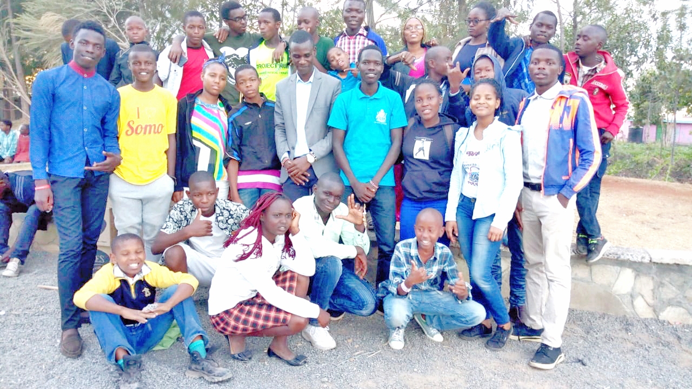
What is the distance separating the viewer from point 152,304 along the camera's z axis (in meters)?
3.19

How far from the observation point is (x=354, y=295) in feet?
12.0

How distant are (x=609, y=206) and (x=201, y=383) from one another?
7097 mm

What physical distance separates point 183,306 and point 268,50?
8.35 feet

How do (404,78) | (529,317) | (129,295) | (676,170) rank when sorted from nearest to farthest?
1. (129,295)
2. (529,317)
3. (404,78)
4. (676,170)

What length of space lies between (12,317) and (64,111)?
5.62 ft

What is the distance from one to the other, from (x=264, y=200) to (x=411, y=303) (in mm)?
1259

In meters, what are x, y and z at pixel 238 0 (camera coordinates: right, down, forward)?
(-1.99, -3.59, 9.52)

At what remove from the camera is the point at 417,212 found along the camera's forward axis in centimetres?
389

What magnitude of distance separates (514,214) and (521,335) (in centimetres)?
88

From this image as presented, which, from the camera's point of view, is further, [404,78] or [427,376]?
[404,78]

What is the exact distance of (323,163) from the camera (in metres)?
4.11

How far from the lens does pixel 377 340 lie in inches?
146

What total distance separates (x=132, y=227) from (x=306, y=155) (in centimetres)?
139

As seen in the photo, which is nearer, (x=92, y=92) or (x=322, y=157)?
(x=92, y=92)

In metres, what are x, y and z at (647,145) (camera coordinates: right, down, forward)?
(9.43, -1.53, 16.11)

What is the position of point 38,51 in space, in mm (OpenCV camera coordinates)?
(-7104, -3299, 11906)

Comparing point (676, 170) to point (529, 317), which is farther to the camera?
point (676, 170)

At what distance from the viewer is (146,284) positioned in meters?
3.26

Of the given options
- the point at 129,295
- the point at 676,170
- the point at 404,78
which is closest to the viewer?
the point at 129,295

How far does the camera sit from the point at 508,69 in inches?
177

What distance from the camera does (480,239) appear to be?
3.49 metres

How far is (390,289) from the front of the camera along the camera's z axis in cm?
364
